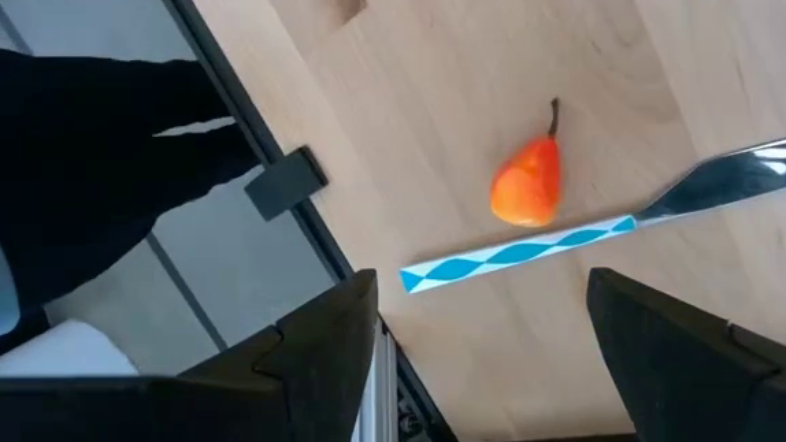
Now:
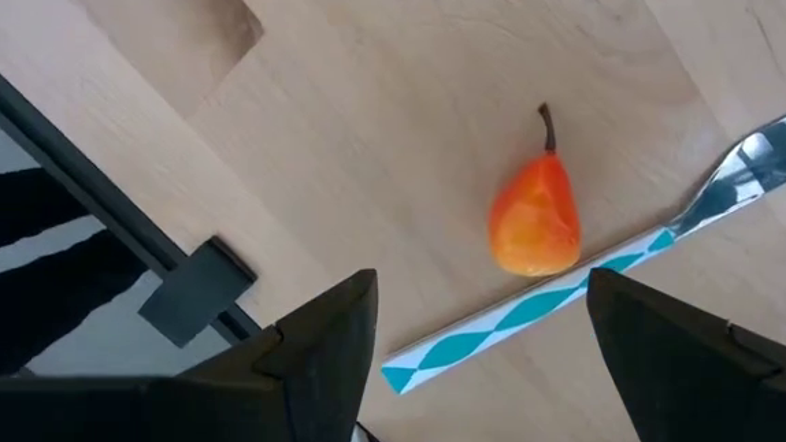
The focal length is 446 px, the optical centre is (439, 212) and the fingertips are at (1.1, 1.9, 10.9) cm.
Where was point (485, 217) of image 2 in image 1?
[493, 174]
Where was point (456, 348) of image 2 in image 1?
[456, 269]
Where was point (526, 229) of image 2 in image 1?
[518, 190]
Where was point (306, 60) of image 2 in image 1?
[391, 32]
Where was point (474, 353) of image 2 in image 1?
[468, 276]
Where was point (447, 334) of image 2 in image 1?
[451, 257]
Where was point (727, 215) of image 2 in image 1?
[685, 216]
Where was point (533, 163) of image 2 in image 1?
[534, 141]
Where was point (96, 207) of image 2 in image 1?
[232, 106]
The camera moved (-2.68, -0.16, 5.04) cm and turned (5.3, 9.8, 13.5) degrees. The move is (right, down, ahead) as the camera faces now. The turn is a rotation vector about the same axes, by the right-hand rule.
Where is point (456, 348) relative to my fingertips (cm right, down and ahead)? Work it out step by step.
Match in image 1: (456, 269)
Lens distortion: small
With the camera's turn undone = (456, 269) rotated by (-5.3, -9.8, -13.5) degrees = (398, 315)
Shift in x = 398 - 456 = -58 px
Pixels from centre = 398 - 439 = -41 px
Depth = (focal length · move right - pixels from centre · move ahead) / shift = (446 · (-2.68) - (-41) · 5.04) / (-58) = (-1195.28 - (-206.64)) / (-58) = -988.64 / (-58) = 17.0 cm
Right of the camera = (x - centre x) · depth / focal length = (456 - 439) · 17.0 / 446 = 0.6 cm
Down from the camera = (y - centre y) · depth / focal length = (348 - 212) · 17.0 / 446 = 5.2 cm
From the fingertips = (right, down, depth) - fingertips = (0.6, 5.2, 17.0) - (1.1, 1.9, 10.9) = (-0.5, 3.3, 6.1) cm
Is that point where the fingertips would close? no
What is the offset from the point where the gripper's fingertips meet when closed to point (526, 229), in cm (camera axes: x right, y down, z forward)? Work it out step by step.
Match in image 1: (518, 190)
Lens distortion: small
With the camera's turn undone = (518, 190) rotated by (-5.3, -9.8, -13.5) degrees = (439, 222)
Shift in x = 439 - 526 = -87 px
Pixels from centre = 439 - 439 = 0 px
Depth = (focal length · move right - pixels from centre · move ahead) / shift = (446 · (-2.68) - 0 · 5.04) / (-87) = (-1195.28 - 0) / (-87) = -1195.28 / (-87) = 13.7 cm
Right of the camera = (x - centre x) · depth / focal length = (526 - 439) · 13.7 / 446 = 2.7 cm
Down from the camera = (y - centre y) · depth / focal length = (229 - 212) · 13.7 / 446 = 0.5 cm
From the fingertips = (right, down, depth) - fingertips = (2.7, 0.5, 13.7) - (1.1, 1.9, 10.9) = (1.6, -1.4, 2.8) cm
Is that point where the fingertips would close? no
